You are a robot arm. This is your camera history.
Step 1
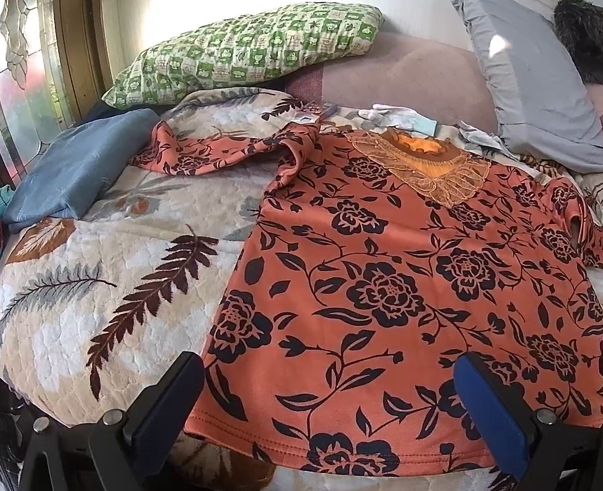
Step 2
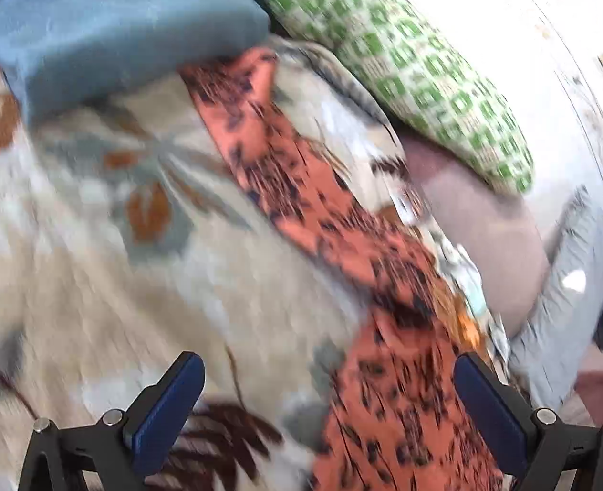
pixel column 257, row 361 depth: 170 millimetres
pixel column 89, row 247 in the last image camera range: 121 millimetres
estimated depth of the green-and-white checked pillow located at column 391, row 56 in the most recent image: 346 millimetres
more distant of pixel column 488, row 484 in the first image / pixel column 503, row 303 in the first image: pixel column 503, row 303 in the first image
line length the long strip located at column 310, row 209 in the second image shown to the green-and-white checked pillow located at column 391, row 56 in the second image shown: 285 millimetres
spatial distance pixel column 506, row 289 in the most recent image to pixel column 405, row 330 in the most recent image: 459 millimetres
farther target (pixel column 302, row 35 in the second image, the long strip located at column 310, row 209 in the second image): pixel column 302, row 35 in the second image
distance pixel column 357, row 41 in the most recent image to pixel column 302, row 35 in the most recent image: 83 millimetres
